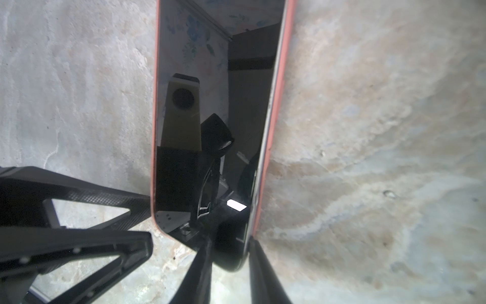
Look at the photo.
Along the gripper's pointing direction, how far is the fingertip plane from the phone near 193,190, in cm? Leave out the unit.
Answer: 3
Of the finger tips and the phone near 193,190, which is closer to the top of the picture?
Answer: the phone near 193,190
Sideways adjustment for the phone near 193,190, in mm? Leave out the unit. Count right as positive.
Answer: -23
